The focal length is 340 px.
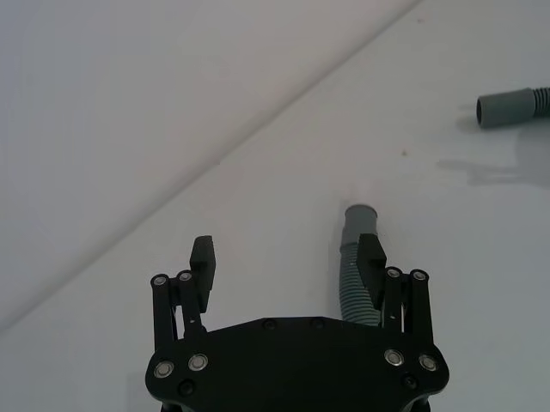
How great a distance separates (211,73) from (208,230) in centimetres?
16.9

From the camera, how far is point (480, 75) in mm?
383

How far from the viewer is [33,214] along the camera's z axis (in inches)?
11.03

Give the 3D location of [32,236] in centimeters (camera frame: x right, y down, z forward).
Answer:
(-20.7, 2.5, 28.6)

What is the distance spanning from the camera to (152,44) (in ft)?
0.948

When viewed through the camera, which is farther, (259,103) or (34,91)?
(259,103)

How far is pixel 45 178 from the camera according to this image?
0.274 meters

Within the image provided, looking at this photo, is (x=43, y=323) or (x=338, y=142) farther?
(x=338, y=142)

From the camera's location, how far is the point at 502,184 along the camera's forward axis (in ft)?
0.893

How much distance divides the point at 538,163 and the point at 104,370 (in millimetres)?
368

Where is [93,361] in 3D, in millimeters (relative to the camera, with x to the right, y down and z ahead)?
(-122, 105, 226)

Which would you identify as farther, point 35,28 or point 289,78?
point 289,78

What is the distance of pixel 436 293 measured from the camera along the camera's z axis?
0.732 ft

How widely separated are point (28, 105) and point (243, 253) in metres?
0.190

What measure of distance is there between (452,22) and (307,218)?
0.410 meters

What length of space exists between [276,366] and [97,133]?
267 mm

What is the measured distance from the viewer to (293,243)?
271 mm

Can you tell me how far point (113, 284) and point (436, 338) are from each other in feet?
0.777

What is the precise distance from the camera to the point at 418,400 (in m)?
0.086

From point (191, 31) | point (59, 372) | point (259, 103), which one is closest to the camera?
point (59, 372)

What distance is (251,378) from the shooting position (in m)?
0.088

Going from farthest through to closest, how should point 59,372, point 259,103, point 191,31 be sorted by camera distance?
point 259,103 > point 191,31 > point 59,372

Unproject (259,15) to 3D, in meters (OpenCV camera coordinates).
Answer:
(-0.016, -0.209, 0.365)
